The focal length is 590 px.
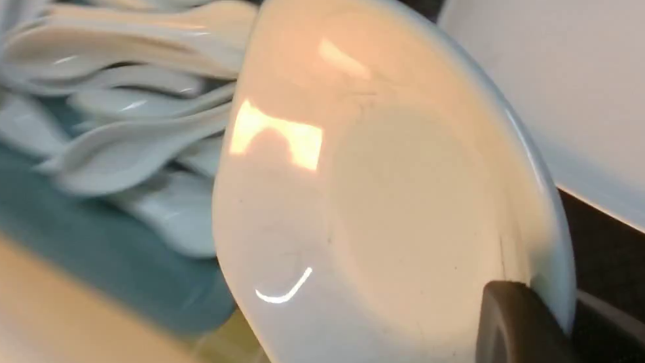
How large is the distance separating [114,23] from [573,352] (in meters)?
0.316

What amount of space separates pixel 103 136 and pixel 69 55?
0.214ft

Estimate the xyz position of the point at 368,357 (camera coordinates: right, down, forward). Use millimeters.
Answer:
(13, 48, 163)

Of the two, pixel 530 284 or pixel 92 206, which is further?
pixel 92 206

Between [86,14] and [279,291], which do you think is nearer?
[279,291]

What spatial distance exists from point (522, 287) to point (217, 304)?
0.172m

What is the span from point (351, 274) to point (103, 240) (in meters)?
0.183

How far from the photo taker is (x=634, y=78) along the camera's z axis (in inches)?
11.43

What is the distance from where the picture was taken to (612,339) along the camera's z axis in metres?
0.094

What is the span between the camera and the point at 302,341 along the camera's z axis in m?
0.170

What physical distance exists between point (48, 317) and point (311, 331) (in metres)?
0.187

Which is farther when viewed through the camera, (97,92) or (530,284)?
(97,92)

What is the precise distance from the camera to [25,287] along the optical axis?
1.014 ft

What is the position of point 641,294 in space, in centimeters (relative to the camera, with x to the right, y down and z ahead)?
(15.4, 5.5, 29.0)

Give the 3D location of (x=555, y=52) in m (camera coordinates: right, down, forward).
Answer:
(0.118, -0.066, 0.301)

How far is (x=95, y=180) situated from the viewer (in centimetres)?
33.0

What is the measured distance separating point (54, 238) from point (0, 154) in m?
0.092

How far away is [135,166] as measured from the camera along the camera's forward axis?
336 millimetres

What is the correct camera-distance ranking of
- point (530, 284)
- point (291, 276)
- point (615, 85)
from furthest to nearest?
point (615, 85) → point (291, 276) → point (530, 284)

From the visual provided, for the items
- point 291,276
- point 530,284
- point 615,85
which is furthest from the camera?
point 615,85

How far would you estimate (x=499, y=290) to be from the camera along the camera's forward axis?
110 millimetres

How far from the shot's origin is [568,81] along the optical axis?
0.983ft

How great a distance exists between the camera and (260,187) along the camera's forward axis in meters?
0.181
